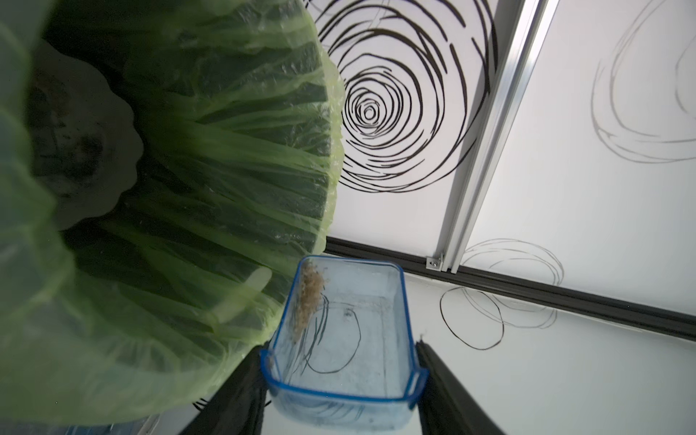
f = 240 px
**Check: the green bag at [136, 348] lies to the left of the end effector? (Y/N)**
Y

